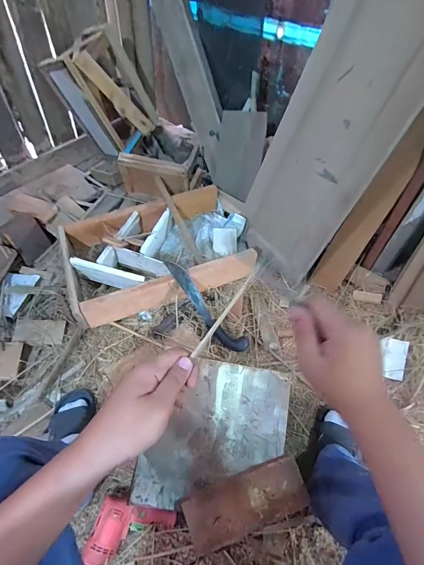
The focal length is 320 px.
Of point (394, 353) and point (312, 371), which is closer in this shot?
point (312, 371)

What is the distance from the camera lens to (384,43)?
31.92 inches

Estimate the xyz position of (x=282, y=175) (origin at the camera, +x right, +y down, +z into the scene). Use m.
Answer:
(0.224, -0.335, 1.063)

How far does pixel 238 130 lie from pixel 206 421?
1.076 meters

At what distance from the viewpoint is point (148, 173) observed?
4.324ft

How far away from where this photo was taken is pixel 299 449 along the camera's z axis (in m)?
0.809

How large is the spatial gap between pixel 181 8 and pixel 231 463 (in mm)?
1454

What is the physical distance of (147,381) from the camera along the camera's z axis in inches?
11.87

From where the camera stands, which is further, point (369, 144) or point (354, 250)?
point (354, 250)

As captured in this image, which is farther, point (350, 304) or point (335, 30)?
point (350, 304)

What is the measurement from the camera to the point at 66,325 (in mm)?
1033

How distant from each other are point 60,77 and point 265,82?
78.7cm

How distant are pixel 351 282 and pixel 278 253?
26.2cm

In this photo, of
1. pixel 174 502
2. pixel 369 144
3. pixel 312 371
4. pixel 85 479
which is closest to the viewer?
pixel 85 479

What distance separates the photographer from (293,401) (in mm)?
880

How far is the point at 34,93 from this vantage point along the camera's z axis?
4.420 feet

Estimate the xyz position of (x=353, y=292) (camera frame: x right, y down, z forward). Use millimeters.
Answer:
(472, 41, 1072)

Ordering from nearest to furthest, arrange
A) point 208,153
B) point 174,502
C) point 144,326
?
1. point 174,502
2. point 144,326
3. point 208,153

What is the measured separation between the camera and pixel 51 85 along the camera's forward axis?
1.316m

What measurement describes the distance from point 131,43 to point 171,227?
794 millimetres

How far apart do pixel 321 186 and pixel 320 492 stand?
80.5cm

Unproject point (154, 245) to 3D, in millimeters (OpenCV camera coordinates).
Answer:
(-199, -119, 1102)

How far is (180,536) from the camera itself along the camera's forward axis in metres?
0.692
